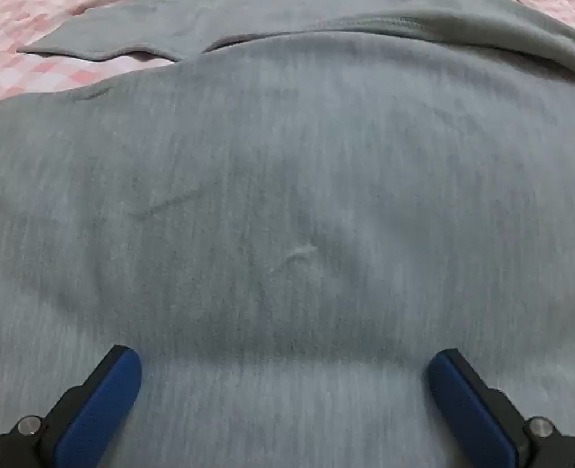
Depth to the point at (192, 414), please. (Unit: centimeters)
8.9
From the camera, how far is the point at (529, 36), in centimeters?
13.8
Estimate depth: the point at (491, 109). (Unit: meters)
0.121
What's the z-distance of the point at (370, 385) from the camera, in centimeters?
9.2
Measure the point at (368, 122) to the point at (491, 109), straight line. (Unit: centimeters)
5.7
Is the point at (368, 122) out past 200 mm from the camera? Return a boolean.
false
